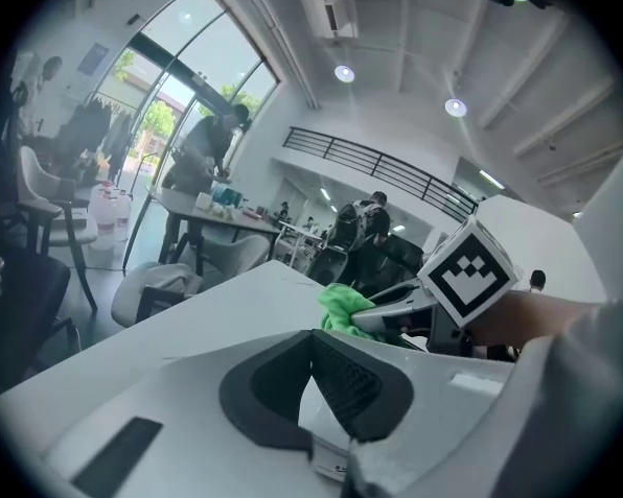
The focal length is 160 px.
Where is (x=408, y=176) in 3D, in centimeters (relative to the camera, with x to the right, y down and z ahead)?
(254.7, -190.6, 356.1)

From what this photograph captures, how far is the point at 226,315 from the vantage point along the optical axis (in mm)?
225

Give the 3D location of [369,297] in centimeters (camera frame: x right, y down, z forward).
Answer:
(41.8, 34.8, 107.1)

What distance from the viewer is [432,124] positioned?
10.664ft

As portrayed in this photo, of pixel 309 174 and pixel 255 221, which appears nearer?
pixel 255 221

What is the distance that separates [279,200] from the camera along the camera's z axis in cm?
593.6

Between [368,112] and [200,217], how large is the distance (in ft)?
18.214

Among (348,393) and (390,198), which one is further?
(390,198)

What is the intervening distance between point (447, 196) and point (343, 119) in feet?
12.353

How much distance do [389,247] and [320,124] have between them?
500.4 cm

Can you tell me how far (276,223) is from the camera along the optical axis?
527.6 centimetres

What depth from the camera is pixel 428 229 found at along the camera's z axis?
3716 mm

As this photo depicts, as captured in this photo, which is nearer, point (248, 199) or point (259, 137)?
point (259, 137)

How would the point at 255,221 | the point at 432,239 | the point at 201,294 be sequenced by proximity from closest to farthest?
the point at 201,294 → the point at 255,221 → the point at 432,239

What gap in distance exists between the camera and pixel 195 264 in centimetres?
74.9

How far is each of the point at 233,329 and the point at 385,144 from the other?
5.091 m

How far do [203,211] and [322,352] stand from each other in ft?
3.375

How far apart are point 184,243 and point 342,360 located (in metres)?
0.892

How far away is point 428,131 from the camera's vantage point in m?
3.313

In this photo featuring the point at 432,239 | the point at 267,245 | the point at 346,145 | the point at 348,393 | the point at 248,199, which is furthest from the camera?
the point at 248,199

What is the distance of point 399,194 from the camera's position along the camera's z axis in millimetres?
3592

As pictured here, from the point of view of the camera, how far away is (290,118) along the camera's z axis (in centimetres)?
414.5

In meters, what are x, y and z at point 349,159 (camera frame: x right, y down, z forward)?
(1.062, -2.510, 3.977)
